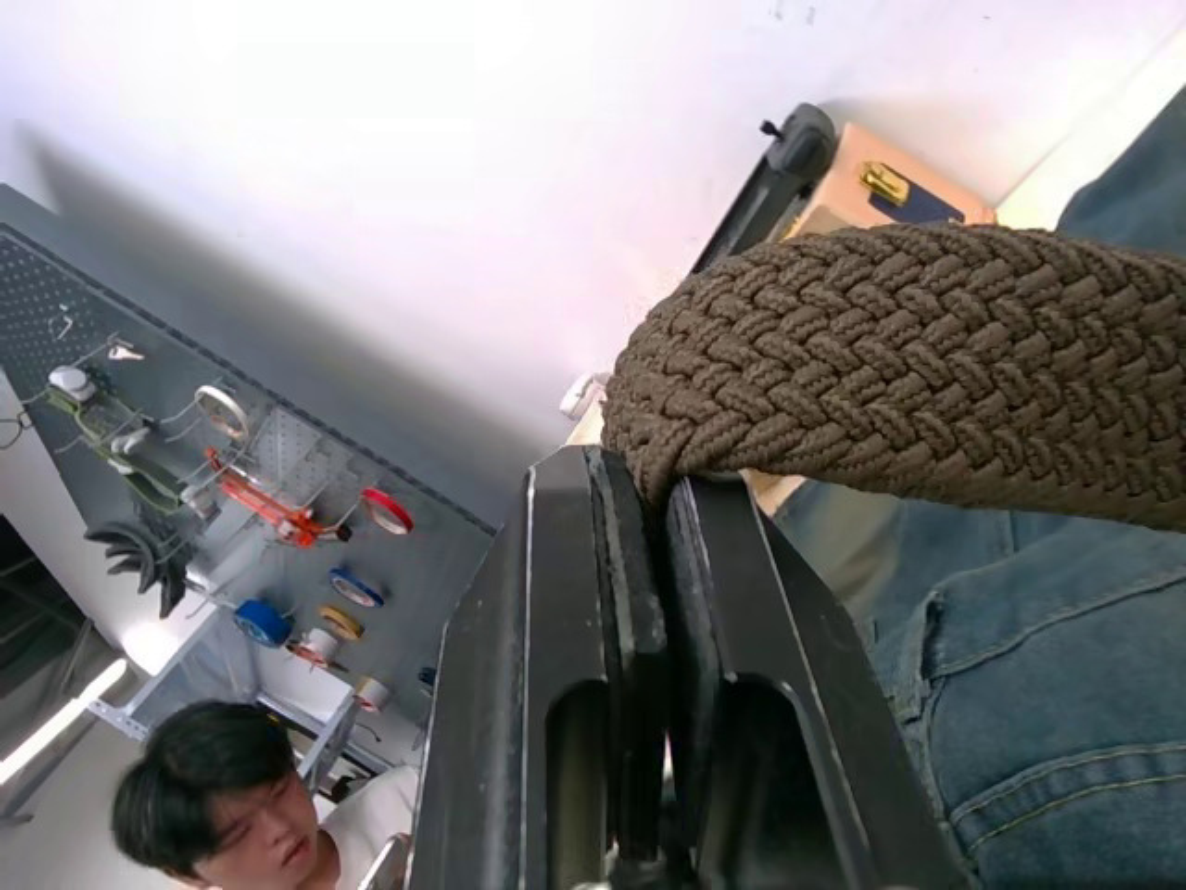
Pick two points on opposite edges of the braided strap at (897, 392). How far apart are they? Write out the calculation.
True size ≈ 3.0 cm
Edges: (893, 492), (906, 226)
Size in the image = √((906 - 893)² + (492 - 226)²) = 266 px
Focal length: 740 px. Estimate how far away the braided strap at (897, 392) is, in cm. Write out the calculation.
Depth = focal length × true size / size in the image = 740 × 3.0 / 266 = 8.3 cm
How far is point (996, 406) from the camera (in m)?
0.079
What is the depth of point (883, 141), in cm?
57.1
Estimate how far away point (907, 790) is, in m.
0.057
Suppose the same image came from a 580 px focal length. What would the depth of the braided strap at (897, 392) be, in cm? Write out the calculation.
Depth = focal length × true size / size in the image = 580 × 3.0 / 266 = 6.5 cm
